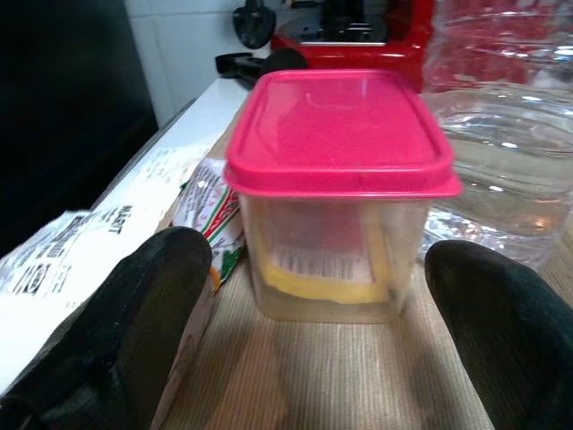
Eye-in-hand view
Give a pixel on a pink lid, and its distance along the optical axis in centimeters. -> (336, 134), 11.3 centimeters
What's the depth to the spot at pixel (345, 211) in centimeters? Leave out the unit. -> 10.5
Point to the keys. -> not in frame
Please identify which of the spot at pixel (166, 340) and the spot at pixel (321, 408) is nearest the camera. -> spot at pixel (166, 340)
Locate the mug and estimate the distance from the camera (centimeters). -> not visible
